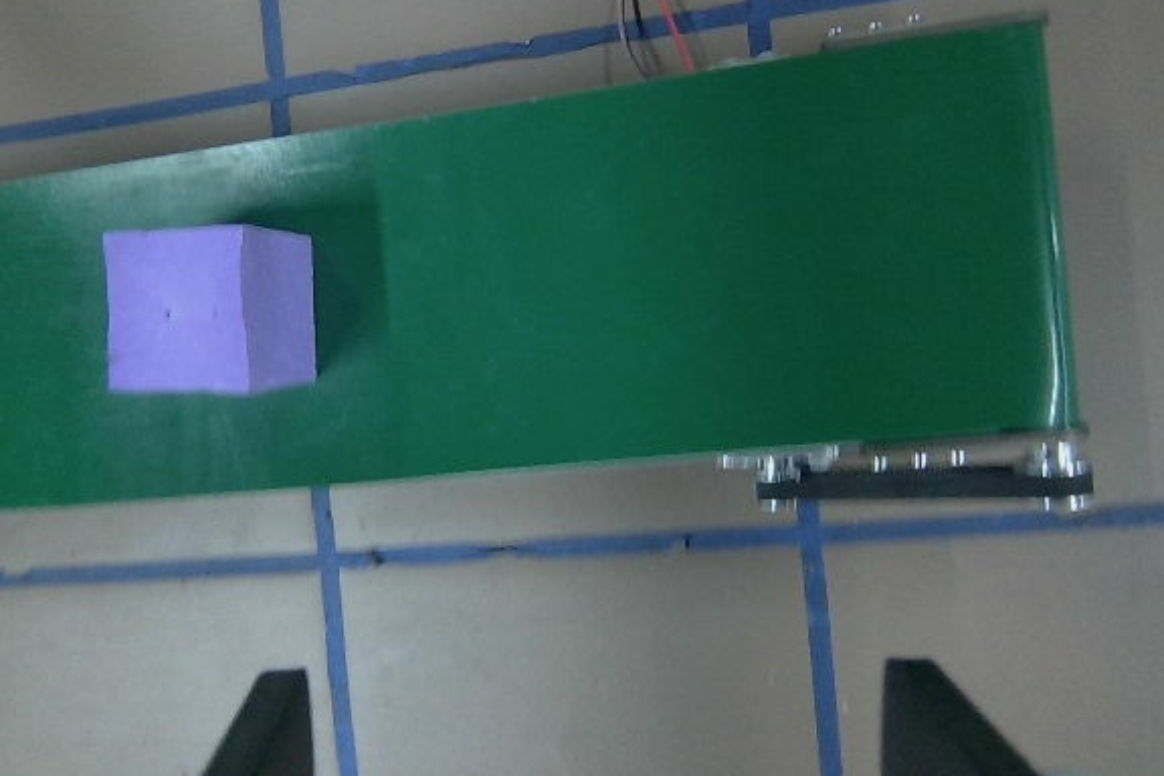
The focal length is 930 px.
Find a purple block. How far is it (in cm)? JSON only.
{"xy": [209, 304], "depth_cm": 36.8}
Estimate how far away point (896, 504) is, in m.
0.42
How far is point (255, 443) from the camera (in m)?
0.41
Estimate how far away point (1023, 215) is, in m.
0.34
